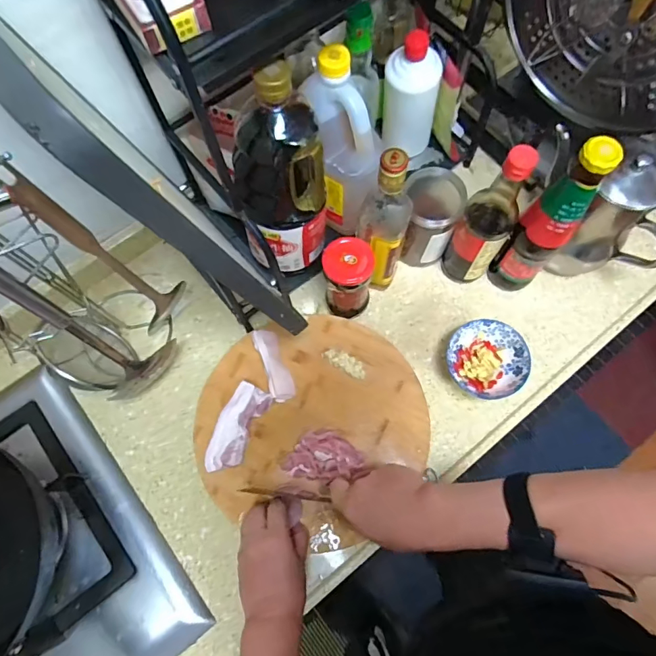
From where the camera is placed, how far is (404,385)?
0.64 meters

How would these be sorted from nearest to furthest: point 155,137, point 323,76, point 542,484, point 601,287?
point 542,484, point 323,76, point 155,137, point 601,287

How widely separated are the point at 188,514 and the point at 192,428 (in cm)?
11.5

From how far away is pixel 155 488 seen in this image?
2.007 ft

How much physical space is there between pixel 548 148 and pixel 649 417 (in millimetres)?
1324

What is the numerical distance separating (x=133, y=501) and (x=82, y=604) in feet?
0.44

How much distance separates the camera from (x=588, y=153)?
45.7cm

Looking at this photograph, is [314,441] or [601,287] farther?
[601,287]

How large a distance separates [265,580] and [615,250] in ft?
2.06

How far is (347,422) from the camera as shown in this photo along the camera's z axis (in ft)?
2.05

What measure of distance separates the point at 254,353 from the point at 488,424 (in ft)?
1.15

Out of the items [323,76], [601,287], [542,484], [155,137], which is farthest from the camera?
[601,287]

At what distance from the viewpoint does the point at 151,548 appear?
59.7cm

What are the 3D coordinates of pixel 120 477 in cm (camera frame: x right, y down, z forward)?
(-29.2, 21.3, 62.5)

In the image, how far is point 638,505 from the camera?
13.64 inches

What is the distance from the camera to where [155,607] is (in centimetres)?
57.9

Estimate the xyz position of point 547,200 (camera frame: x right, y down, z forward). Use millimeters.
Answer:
(252, -145, 526)

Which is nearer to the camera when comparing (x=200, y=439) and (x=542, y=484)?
(x=542, y=484)

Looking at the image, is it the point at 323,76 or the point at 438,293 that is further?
the point at 438,293

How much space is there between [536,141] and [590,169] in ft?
0.89

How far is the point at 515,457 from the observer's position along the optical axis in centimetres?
143.3

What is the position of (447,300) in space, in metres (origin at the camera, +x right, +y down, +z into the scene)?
(0.185, -0.040, 0.698)

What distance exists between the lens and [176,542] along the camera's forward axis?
0.59 meters
